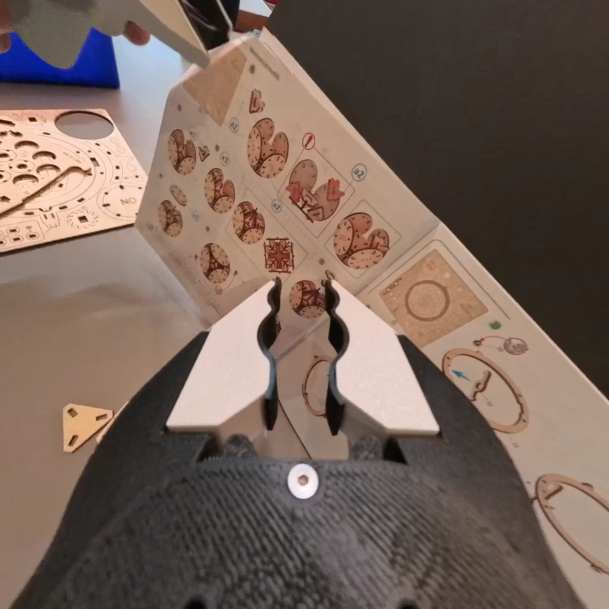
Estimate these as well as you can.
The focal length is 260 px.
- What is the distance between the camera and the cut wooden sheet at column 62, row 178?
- 247mm.
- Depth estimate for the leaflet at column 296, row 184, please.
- 135mm.
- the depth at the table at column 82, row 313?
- 199mm.
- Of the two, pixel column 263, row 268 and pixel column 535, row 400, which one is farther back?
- Pixel column 263, row 268.
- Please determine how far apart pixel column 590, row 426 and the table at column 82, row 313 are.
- 304mm.
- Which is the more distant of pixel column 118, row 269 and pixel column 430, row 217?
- Pixel column 118, row 269.
